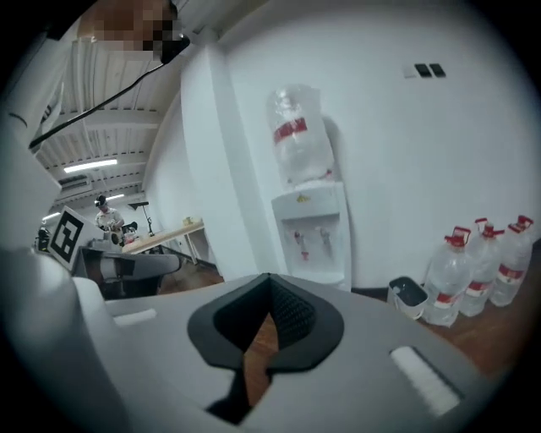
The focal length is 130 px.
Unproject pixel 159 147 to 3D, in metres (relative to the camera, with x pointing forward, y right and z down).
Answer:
(2.022, -2.392, -1.432)

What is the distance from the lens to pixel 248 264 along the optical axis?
87.0 cm

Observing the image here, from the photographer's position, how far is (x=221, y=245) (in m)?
0.99

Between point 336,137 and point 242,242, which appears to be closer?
point 336,137

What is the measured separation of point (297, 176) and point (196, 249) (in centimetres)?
211.4

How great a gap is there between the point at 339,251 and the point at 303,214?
8.45 inches

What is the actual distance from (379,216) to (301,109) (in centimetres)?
66.6

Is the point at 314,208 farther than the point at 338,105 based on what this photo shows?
No

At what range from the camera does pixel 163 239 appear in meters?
1.00

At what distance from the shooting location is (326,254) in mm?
506

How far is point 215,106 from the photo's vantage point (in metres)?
0.68

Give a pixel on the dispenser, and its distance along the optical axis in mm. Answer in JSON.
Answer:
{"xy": [313, 227], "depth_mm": 497}

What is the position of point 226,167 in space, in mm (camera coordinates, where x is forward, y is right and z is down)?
(749, -276, -291)

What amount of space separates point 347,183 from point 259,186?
0.59 m

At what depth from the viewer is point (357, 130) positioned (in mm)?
534

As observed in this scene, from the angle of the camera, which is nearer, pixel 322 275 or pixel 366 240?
pixel 322 275

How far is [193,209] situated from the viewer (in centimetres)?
158.8

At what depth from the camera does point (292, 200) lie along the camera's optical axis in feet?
1.62
